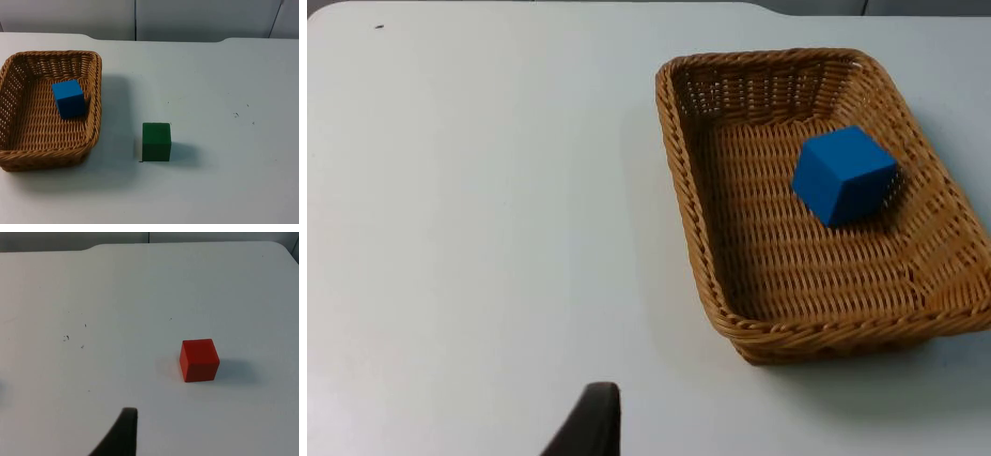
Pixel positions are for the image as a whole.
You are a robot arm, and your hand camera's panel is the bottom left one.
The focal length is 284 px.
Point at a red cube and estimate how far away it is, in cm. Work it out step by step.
Location: (200, 359)
Edges: (197, 339), (200, 380)
Size in the image = sqrt((200 - 197)^2 + (380 - 339)^2) = 41 px
Real size ≈ 6.8 cm
Distance = focal length * real size / size in the image = 284 * 6.8 / 41 = 47.1 cm
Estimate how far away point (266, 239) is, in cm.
80.9
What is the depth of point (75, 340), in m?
0.526
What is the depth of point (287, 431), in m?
0.420
